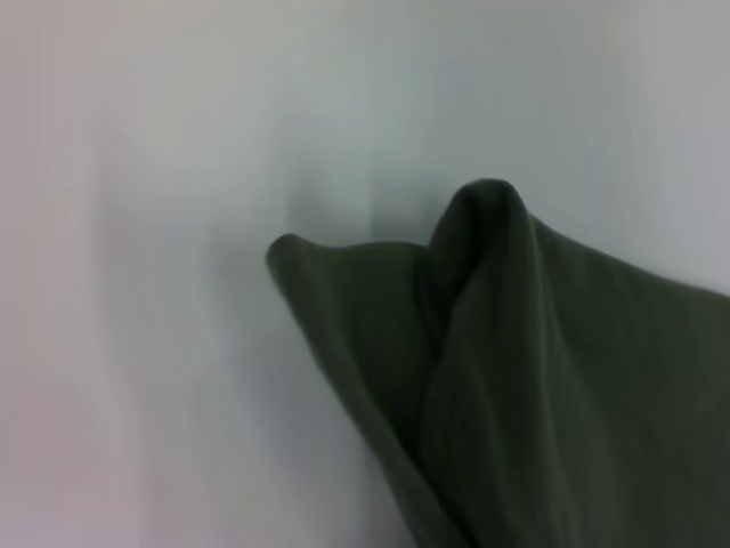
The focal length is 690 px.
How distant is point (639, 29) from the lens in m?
0.358

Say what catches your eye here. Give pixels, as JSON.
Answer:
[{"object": "shirt", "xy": [491, 263]}]

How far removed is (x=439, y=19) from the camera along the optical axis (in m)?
0.310

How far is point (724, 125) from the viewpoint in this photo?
1.234ft
